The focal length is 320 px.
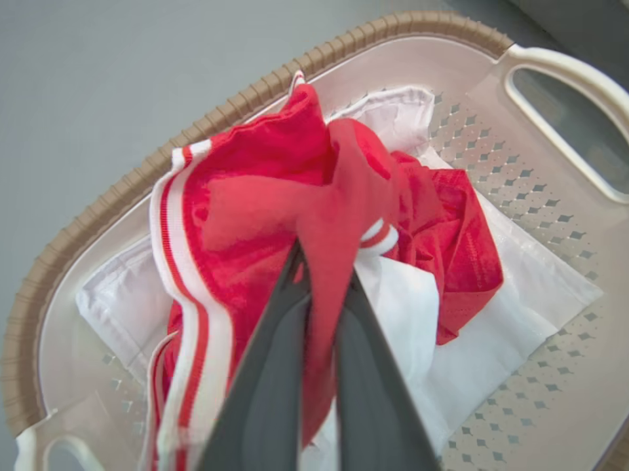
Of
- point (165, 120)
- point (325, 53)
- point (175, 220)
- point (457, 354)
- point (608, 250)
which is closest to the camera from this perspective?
point (175, 220)

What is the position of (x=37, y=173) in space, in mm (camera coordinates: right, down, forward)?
(-255, -58, 279)

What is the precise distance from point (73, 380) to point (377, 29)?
0.22 metres

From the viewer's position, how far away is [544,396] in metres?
0.18

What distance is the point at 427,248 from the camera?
0.678ft

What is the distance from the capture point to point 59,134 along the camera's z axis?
287 mm

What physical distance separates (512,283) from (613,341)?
0.06 metres

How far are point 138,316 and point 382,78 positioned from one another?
0.645 ft

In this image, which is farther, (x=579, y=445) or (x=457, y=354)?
(x=457, y=354)

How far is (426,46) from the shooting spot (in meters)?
0.17

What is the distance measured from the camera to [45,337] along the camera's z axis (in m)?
0.13

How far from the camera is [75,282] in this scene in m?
0.14

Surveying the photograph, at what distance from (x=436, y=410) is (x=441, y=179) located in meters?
0.16

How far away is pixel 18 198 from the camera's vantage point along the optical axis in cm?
27.3

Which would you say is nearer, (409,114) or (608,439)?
(608,439)

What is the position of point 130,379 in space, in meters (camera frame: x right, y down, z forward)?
(-0.100, 0.079, 0.171)

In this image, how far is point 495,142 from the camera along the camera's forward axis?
0.685ft

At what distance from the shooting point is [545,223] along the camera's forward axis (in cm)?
21.4

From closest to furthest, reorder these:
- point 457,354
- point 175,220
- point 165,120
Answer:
point 175,220 → point 457,354 → point 165,120

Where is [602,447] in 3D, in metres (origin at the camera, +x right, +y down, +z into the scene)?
(0.133, 0.098, 0.143)

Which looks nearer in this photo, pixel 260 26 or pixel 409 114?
pixel 409 114

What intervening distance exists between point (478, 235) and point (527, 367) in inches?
3.65

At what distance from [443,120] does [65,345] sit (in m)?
0.25
